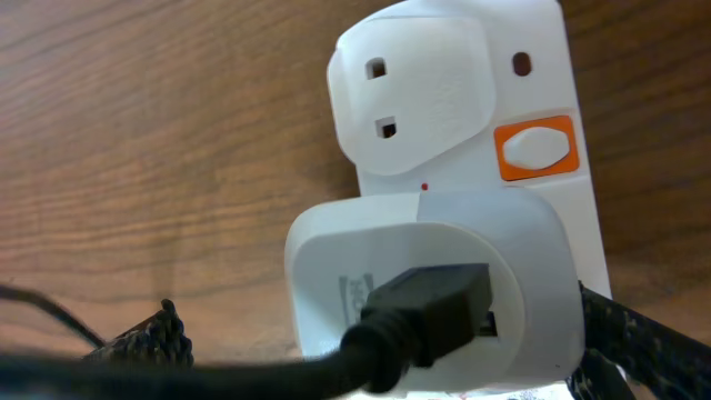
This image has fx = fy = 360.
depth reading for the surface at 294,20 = 0.150 metres
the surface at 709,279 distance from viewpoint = 0.104 metres
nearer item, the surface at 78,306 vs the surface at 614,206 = the surface at 614,206
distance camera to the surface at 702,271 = 0.105 metres
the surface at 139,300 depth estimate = 0.195 metres
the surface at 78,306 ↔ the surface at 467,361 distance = 0.237 metres
